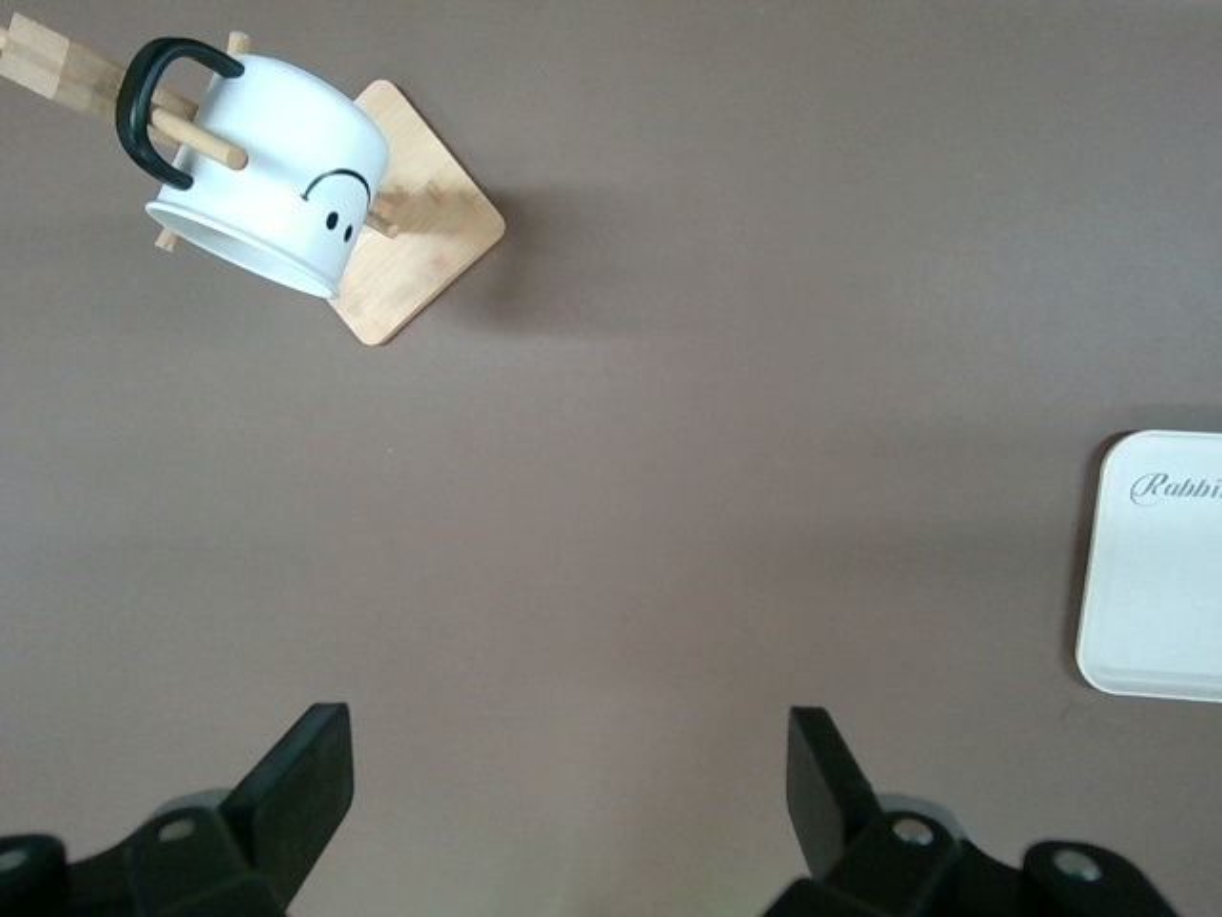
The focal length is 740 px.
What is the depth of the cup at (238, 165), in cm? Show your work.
Actual size ≈ 9.4 cm
Opposite edges: (206, 249), (278, 62)
Apparent size = √((278 - 206)² + (249 - 62)²) = 200 px
Distance from the camera = focal length × actual size / apparent size = 740 × 9.4 / 200 = 34.8 cm
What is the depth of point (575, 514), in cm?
64.5
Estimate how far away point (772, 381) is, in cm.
61.3
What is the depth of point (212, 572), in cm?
68.8
